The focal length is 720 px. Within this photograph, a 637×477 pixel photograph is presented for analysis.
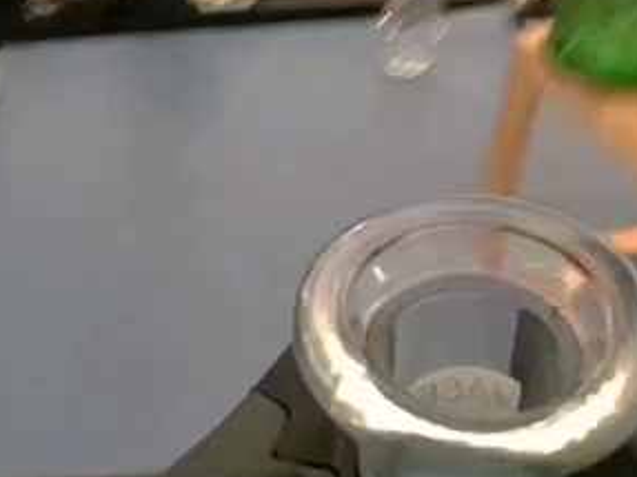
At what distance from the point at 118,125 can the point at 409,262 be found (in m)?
0.521

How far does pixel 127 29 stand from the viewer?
68.7 centimetres

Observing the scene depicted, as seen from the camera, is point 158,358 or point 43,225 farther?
point 43,225

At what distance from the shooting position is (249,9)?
0.711 m

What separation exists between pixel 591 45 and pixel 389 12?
363 mm

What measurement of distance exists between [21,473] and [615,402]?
33.0 cm

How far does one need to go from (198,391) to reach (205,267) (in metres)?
0.095

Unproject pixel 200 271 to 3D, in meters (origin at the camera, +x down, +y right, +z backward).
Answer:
(0.020, -0.071, -0.447)

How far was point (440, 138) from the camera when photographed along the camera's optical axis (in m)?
0.580

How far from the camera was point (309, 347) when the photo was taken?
7.3 cm

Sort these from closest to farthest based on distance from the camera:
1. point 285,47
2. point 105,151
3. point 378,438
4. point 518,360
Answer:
1. point 378,438
2. point 518,360
3. point 105,151
4. point 285,47

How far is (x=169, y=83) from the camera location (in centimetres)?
62.3

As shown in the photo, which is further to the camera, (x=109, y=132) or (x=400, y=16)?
(x=400, y=16)

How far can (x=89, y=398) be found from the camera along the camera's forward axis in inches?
14.63

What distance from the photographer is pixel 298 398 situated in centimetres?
7.6

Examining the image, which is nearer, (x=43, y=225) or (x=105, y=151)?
(x=43, y=225)

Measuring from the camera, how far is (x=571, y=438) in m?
0.064

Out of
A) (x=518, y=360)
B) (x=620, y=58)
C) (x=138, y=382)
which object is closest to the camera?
(x=518, y=360)

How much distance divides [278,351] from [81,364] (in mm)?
103

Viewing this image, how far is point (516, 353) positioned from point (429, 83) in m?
0.587

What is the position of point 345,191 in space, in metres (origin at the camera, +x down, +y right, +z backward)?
(-0.034, 0.020, -0.517)

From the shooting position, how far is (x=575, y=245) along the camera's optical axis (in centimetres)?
7.9

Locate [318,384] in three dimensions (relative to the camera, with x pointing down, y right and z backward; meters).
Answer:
(0.014, 0.000, -0.071)
